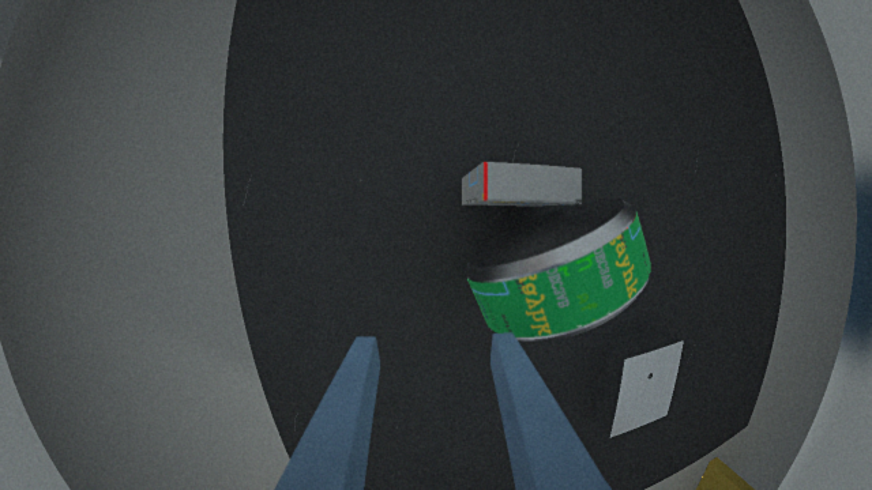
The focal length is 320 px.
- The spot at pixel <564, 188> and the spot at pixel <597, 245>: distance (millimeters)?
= 32
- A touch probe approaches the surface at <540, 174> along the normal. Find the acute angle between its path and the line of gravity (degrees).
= 0
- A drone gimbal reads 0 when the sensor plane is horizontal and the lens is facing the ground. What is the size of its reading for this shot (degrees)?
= 7
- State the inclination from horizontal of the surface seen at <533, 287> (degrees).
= 35
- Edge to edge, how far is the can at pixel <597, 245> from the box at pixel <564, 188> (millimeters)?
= 7
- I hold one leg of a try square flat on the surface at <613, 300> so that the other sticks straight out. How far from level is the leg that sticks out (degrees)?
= 90
